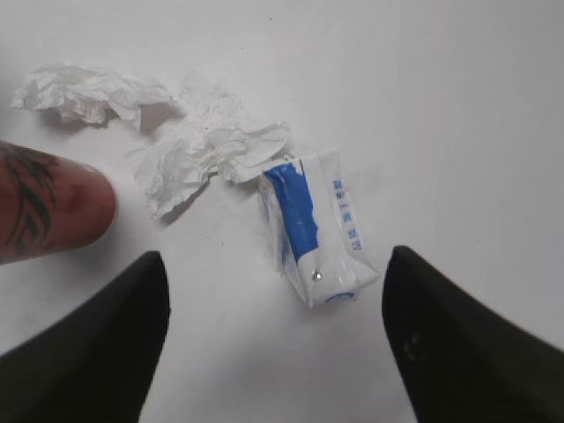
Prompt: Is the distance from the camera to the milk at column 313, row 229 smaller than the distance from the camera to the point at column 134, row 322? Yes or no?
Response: No

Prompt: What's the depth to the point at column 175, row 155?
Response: About 265mm

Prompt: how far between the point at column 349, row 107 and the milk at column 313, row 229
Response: About 137mm

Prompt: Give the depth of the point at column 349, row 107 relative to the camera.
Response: About 298mm

